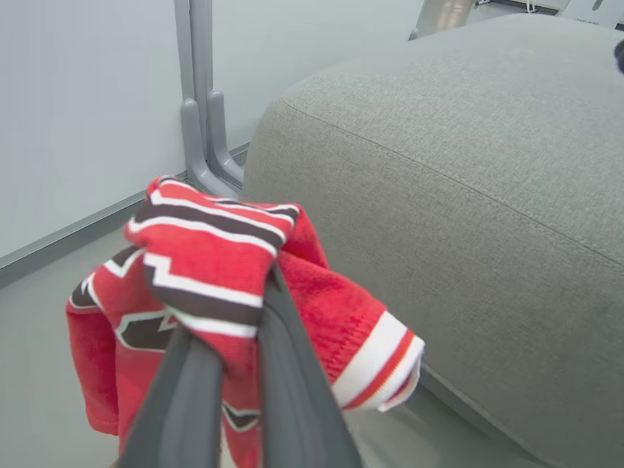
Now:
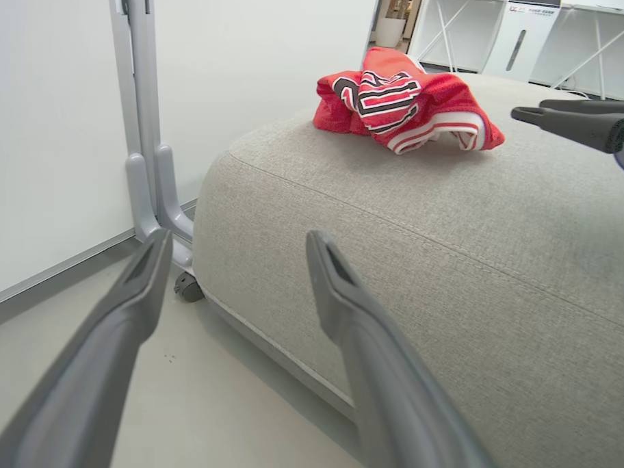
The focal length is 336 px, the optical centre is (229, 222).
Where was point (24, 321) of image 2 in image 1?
[91, 251]
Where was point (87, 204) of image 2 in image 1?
[145, 148]
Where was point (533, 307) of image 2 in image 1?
[563, 256]
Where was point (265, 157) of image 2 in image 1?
[319, 106]
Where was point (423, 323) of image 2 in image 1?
[457, 265]
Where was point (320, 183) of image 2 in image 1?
[372, 132]
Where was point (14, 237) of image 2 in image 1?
[83, 176]
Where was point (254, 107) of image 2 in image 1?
[305, 51]
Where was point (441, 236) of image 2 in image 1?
[485, 187]
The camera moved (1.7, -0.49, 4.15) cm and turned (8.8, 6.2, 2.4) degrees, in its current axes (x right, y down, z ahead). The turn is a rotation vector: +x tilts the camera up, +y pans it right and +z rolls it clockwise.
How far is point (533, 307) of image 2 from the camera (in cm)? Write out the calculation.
In image 1: (563, 256)
Lens distortion: too large to triangulate
Depth by eye: about 24.4 cm
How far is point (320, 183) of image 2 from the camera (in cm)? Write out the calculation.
In image 1: (372, 132)
Lens distortion: small
With the camera's turn undone = (372, 132) rotated by (-8.8, -6.2, -2.4) degrees = (325, 183)
Disparity in x = 325 - 320 = 5 px, too small to triangulate
Depth by eye: about 35.3 cm
